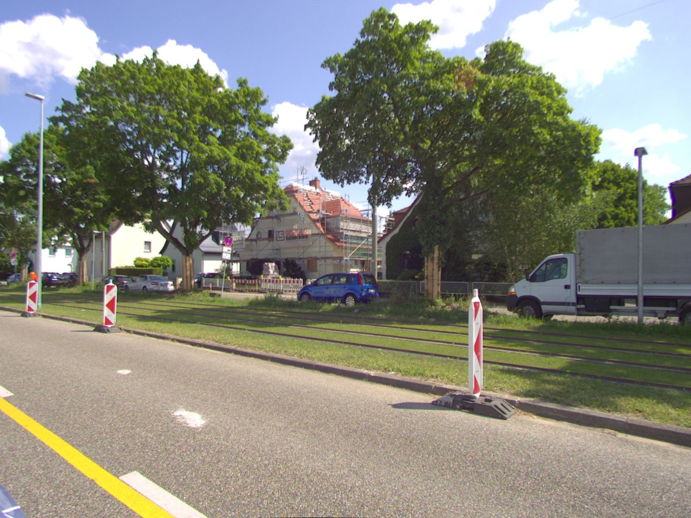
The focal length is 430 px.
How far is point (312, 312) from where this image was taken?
16481 mm

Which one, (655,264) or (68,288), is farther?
(68,288)

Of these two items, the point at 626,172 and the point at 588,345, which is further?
the point at 626,172

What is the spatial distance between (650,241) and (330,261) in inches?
1044

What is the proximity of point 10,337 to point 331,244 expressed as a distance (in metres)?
28.4

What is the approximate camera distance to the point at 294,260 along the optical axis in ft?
126

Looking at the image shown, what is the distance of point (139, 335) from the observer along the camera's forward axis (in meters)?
10.1

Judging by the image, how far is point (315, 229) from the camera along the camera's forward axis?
38196 mm

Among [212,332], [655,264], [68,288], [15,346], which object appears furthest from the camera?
[68,288]

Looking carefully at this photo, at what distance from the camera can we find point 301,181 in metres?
38.6

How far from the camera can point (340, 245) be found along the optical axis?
3710 cm

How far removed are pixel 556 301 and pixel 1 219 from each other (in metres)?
51.9

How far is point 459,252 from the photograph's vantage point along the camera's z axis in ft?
77.8

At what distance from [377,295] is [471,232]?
7.88 m

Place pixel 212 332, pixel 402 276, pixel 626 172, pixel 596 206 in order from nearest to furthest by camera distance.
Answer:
pixel 212 332 < pixel 596 206 < pixel 402 276 < pixel 626 172

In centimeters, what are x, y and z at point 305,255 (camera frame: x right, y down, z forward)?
(-366, -33, 3881)

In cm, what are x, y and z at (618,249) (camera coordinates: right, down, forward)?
(775, -27, 1282)

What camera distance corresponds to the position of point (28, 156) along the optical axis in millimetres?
32805

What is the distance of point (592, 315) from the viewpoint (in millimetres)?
13622

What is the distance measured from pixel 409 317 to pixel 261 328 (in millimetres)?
5177

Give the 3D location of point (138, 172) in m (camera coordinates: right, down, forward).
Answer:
(-11.29, -4.58, 22.78)

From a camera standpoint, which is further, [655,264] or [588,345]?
[655,264]

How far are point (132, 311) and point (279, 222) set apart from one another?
24382 mm
